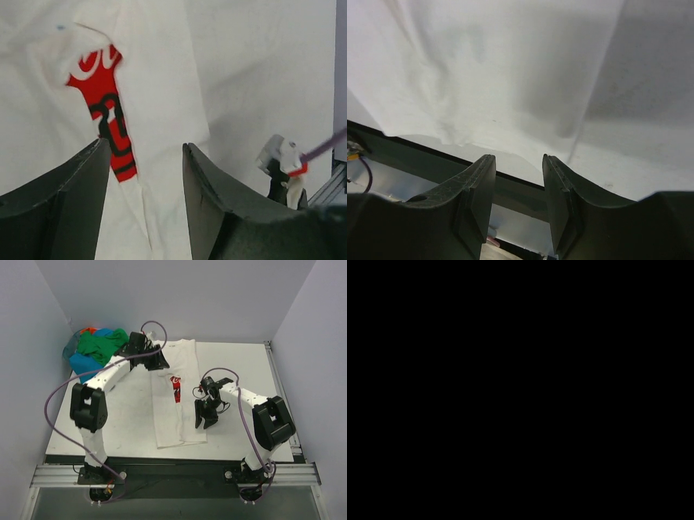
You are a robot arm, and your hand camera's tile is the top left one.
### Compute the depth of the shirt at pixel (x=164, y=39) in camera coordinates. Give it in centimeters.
33.2 centimeters or so.

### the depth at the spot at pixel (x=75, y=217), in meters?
Its depth is about 0.093 meters.

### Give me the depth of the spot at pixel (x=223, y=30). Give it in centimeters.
The spot at pixel (x=223, y=30) sits about 39.2 centimeters away.

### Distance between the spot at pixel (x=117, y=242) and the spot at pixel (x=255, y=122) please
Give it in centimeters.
I'd say 27.0 centimeters.

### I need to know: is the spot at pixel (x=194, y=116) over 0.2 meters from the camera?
yes

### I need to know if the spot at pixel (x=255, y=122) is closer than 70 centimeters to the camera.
yes

